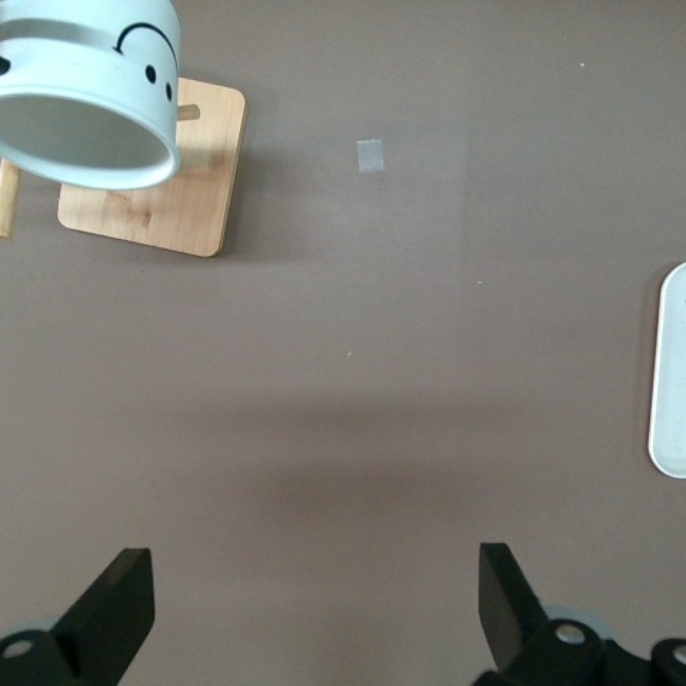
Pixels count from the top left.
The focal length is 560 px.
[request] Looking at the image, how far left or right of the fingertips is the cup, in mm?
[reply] 101 to the left
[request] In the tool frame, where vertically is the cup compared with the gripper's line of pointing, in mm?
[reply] 174 up
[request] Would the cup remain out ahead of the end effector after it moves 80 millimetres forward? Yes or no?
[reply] yes
